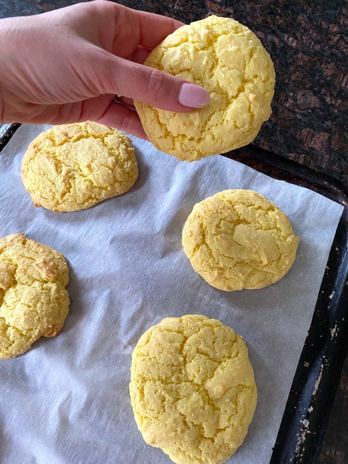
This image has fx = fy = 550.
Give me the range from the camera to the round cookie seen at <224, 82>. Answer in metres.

0.349 metres

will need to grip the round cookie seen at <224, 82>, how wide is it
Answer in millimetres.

93 millimetres

